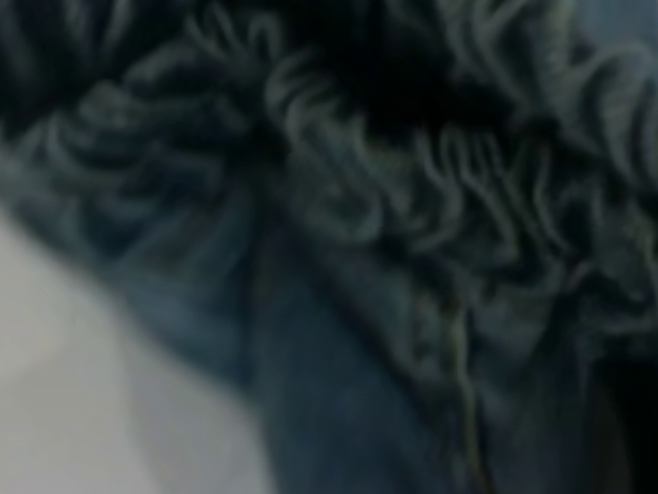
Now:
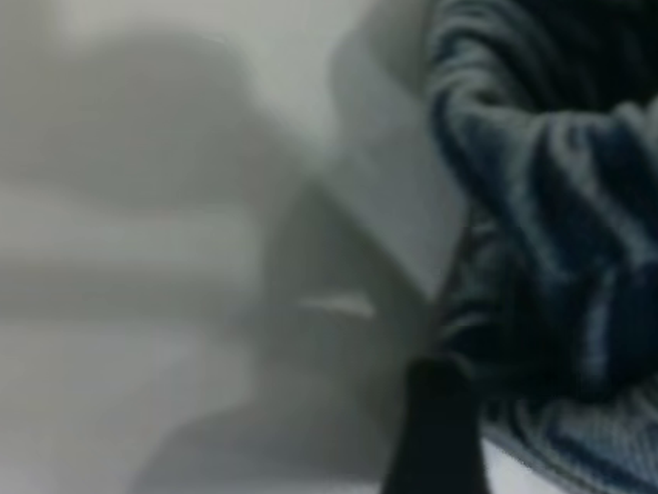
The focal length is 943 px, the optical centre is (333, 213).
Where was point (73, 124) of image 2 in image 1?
out of view
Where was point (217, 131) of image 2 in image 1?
out of view
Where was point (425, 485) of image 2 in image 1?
on the gripper
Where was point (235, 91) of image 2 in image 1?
out of view
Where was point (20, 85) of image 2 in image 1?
out of view
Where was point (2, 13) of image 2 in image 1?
out of view
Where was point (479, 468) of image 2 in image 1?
on the gripper
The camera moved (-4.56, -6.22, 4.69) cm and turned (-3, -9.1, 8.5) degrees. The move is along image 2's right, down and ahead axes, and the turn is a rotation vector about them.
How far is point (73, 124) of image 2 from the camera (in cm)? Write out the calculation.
Match in image 1: out of view, so can't triangulate
Depth ≈ 10.9 cm
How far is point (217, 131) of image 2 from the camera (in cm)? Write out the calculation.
Match in image 1: out of view, so can't triangulate
Depth ≈ 11.8 cm
